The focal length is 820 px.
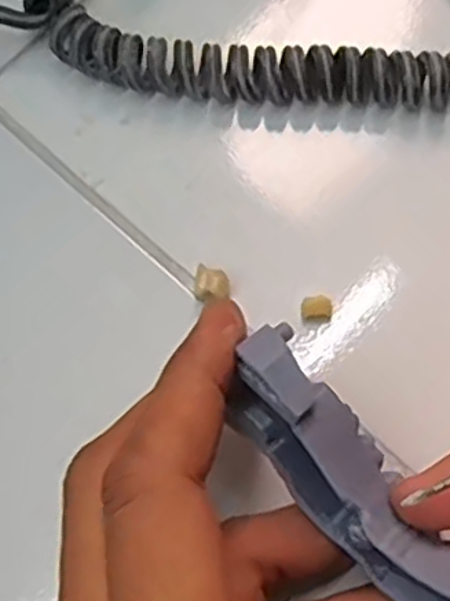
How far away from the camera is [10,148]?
0.262 metres

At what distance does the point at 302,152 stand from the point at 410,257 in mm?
47

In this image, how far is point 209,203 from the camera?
0.251 metres

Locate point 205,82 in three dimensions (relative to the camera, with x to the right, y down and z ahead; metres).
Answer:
(-0.005, -0.065, 0.253)

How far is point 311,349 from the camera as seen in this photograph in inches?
9.12

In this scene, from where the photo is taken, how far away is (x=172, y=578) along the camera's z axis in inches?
5.80

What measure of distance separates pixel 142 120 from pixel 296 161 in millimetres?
50

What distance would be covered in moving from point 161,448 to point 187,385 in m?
0.017

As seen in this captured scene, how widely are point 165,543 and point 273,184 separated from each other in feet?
0.431

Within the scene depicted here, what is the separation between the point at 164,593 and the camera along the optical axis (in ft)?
0.477

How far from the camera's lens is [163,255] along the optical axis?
0.810 ft

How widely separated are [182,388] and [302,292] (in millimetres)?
78

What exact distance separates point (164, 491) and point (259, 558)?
0.048m

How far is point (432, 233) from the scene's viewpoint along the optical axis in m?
0.241

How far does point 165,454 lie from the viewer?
6.29 inches

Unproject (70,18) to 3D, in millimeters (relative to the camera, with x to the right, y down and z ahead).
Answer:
(-46, -84, 259)

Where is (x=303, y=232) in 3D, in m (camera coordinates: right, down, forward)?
(0.024, -0.020, 0.247)

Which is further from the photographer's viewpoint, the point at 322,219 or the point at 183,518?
the point at 322,219

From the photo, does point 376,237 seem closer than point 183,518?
No

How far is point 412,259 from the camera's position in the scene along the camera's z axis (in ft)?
0.784
